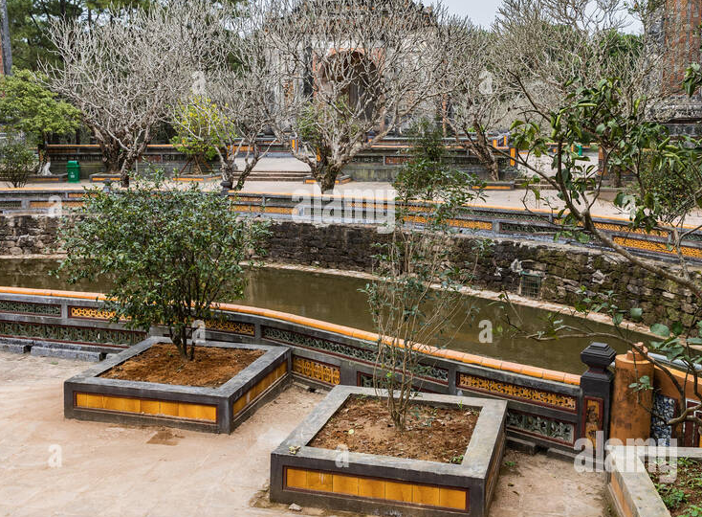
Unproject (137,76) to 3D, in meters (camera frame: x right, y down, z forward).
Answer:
(-7.26, -6.18, 24.86)

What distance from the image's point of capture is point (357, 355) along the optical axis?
25.0 feet

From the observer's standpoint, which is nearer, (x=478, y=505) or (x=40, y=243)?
(x=478, y=505)

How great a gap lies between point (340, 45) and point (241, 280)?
18.4m

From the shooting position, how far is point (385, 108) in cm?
2255

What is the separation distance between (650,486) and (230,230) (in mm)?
4841

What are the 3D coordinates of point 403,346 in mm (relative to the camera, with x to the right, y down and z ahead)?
(461, 777, 6570)

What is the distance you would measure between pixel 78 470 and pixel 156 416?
1.09 meters

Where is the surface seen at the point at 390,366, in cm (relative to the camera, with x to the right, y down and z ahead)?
(36, 97, 666)

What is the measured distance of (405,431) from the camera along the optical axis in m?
5.82

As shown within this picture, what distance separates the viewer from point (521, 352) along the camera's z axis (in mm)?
13541

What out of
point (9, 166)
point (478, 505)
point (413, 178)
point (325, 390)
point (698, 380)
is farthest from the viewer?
point (9, 166)

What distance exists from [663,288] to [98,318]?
1092 cm

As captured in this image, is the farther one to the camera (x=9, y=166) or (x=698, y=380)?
(x=9, y=166)

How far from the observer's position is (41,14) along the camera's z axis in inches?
1462

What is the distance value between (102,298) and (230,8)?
72.6 feet

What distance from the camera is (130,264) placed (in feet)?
23.8

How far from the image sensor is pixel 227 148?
22.4m

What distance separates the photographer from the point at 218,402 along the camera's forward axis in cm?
660

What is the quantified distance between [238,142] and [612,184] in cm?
1248

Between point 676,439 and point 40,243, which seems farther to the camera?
point 40,243

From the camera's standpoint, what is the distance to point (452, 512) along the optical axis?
16.1 ft

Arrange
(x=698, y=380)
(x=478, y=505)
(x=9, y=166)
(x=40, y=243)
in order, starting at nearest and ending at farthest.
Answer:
1. (x=478, y=505)
2. (x=698, y=380)
3. (x=40, y=243)
4. (x=9, y=166)
